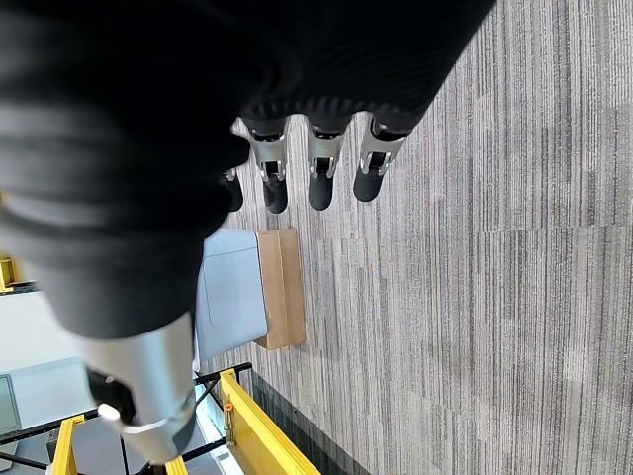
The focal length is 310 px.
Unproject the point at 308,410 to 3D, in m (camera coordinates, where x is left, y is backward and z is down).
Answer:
(-0.026, -1.244, 0.626)

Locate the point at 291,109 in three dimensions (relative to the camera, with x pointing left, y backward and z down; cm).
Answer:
(0.2, -7.5, -3.4)

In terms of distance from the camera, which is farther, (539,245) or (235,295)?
(235,295)

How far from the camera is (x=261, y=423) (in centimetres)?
111.8

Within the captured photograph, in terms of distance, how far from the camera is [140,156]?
0.046 m

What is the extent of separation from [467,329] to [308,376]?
2.336 ft

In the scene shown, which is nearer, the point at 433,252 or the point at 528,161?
the point at 528,161

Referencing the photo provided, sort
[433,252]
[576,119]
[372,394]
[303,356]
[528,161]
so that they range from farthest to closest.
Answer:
[303,356] > [372,394] > [433,252] > [528,161] > [576,119]

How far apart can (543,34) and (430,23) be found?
0.589 metres

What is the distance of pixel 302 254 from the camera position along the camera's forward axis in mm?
1099

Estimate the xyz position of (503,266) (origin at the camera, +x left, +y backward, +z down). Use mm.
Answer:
(-367, -569, 26)

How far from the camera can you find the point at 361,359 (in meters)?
0.929

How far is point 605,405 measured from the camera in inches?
18.82

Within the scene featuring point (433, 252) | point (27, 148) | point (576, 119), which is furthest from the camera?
point (433, 252)

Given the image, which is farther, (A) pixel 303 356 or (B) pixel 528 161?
(A) pixel 303 356

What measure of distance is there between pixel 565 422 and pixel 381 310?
16.10 inches

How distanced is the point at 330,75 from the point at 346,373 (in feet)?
3.404

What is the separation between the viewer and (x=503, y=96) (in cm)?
51.3

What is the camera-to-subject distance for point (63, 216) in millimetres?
47

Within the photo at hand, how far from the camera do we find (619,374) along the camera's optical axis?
1.507ft

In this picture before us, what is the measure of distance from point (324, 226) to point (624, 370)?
0.699 m

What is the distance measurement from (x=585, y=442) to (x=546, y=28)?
65.4cm

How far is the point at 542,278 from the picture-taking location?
52.5 centimetres
